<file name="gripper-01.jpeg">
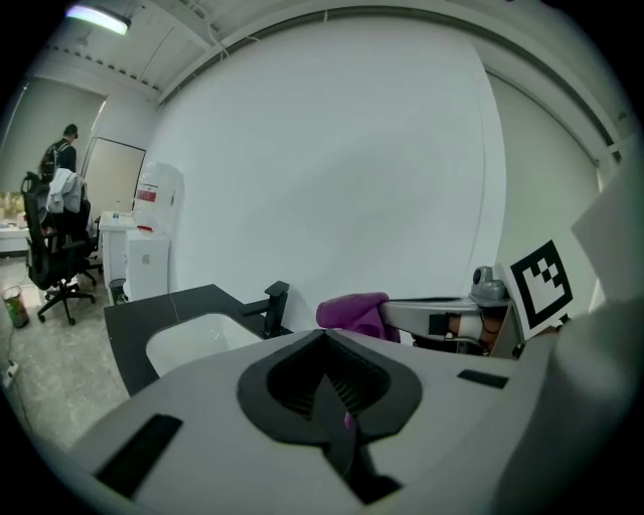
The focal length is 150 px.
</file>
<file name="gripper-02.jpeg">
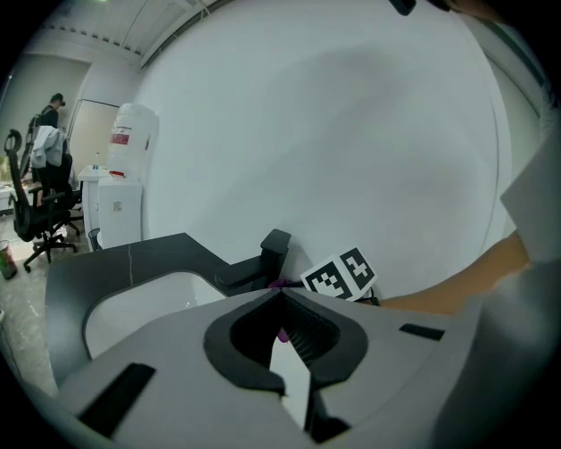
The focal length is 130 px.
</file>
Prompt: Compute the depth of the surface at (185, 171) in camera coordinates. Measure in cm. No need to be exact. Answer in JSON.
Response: {"answer_cm": 45}

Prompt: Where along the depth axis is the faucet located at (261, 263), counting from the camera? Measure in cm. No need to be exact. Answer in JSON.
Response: {"answer_cm": 26}

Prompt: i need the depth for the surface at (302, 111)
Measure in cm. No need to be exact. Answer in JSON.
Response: {"answer_cm": 27}

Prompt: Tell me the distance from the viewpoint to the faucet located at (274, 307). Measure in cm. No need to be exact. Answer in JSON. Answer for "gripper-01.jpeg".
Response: {"answer_cm": 46}

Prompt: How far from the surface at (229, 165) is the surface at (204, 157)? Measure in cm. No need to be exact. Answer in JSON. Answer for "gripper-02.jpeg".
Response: {"answer_cm": 13}

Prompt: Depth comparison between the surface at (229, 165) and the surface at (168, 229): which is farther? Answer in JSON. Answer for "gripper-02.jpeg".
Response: {"answer": "surface at (168, 229)"}

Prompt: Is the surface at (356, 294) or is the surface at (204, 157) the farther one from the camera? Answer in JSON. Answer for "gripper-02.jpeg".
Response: {"answer": "surface at (204, 157)"}

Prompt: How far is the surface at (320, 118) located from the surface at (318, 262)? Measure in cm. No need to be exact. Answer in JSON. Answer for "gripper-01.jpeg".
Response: {"answer_cm": 54}

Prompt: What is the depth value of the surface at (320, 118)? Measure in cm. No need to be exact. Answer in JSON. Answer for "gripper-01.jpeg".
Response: {"answer_cm": 45}

